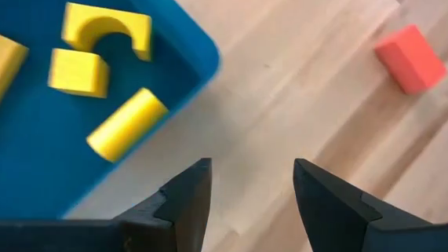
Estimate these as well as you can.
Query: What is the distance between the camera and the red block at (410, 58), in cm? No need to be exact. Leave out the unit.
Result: 24
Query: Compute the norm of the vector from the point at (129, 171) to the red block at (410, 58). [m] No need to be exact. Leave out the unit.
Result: 0.29
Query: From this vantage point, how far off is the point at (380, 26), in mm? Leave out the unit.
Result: 268
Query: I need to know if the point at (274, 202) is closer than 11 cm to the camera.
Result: No.
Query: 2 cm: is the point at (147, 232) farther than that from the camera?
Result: Yes.
